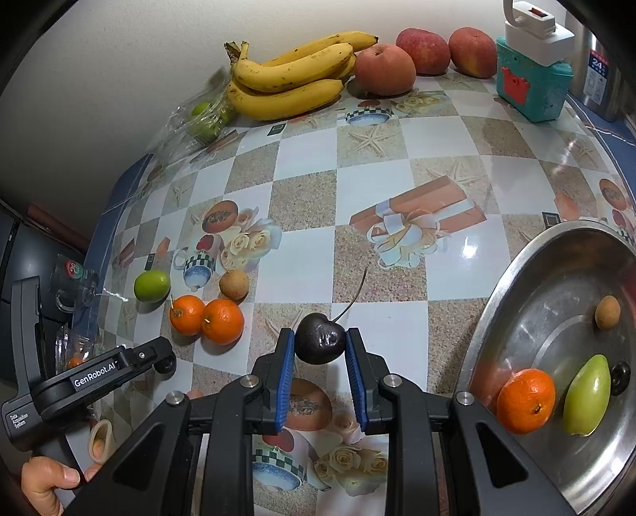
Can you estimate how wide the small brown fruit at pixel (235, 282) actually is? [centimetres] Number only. 2.5
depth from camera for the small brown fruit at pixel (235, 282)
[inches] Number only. 7.3
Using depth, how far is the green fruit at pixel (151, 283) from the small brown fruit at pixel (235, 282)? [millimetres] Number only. 118
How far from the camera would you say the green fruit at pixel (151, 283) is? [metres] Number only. 0.219
